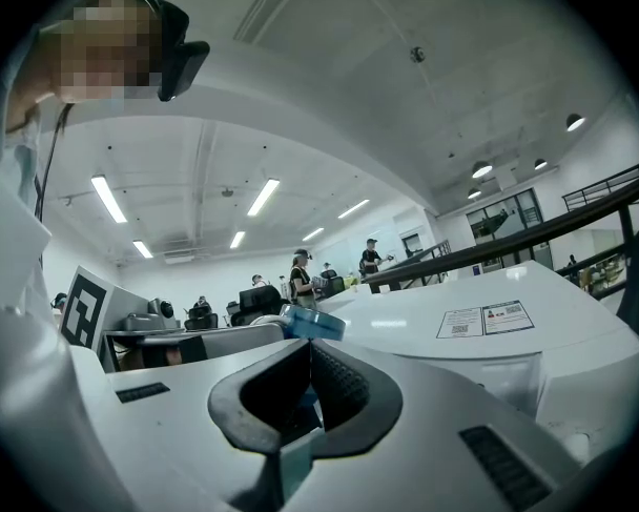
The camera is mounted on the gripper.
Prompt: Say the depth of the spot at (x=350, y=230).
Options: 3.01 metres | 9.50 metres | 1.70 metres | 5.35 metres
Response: 5.35 metres

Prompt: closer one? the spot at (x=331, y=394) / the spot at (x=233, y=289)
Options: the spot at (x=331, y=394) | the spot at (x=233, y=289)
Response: the spot at (x=331, y=394)

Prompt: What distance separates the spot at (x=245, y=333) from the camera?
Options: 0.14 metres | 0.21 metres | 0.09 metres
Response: 0.09 metres

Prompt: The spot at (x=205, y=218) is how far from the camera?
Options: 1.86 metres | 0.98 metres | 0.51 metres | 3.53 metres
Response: 3.53 metres

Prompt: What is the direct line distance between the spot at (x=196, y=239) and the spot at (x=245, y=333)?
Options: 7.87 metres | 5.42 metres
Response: 5.42 metres

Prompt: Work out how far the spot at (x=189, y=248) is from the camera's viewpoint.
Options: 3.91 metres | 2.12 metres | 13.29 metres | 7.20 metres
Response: 3.91 metres

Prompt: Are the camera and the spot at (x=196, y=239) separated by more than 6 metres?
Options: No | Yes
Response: No

